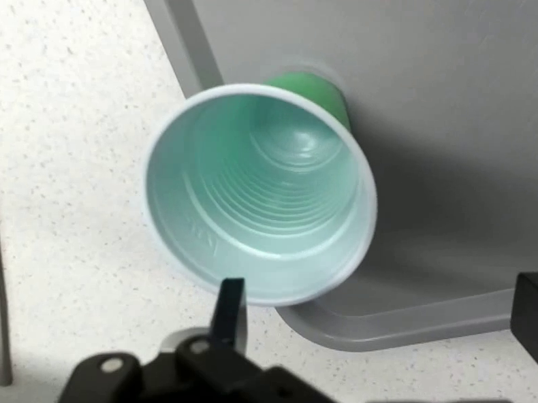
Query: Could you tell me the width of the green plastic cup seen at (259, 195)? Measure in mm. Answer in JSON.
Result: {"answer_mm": 90}
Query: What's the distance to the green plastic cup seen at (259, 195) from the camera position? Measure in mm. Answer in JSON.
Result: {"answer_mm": 265}
